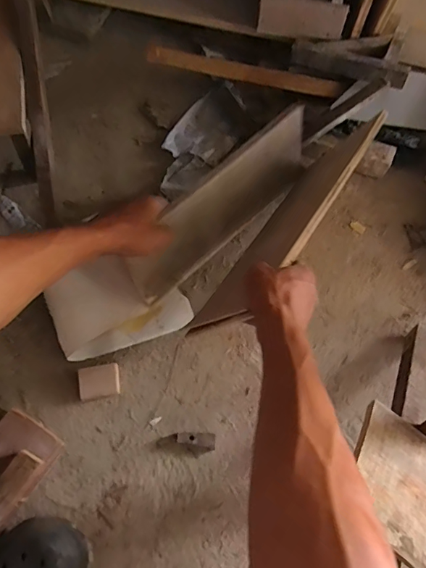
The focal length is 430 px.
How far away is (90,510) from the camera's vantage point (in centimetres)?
54.6

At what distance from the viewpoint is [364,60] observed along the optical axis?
2.439 ft

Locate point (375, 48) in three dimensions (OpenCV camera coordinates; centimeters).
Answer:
(28.8, -41.7, 76.4)

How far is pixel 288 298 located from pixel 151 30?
0.69 metres

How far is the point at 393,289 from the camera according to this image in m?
0.69

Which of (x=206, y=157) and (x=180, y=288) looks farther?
(x=206, y=157)

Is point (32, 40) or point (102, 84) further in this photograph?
point (102, 84)

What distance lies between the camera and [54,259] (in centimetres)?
37.7

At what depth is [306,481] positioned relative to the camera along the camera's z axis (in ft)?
0.79

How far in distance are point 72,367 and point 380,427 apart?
1.342 feet

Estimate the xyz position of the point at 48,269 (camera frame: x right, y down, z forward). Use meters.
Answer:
(-0.141, -0.012, 0.370)

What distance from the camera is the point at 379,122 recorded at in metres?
0.61

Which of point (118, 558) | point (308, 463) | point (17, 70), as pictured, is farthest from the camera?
point (17, 70)

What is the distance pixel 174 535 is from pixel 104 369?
0.23 meters

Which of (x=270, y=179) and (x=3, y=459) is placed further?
(x=270, y=179)

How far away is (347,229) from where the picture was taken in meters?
0.73

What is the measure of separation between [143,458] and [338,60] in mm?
702

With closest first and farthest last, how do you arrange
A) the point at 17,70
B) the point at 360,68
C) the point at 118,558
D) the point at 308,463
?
1. the point at 308,463
2. the point at 118,558
3. the point at 17,70
4. the point at 360,68

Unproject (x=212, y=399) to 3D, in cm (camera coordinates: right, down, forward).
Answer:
(-0.1, 16.6, 61.9)

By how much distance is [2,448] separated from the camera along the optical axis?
53.6 centimetres

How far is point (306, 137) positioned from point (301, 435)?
0.58m

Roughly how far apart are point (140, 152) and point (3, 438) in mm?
508

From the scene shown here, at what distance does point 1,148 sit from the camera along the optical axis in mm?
733
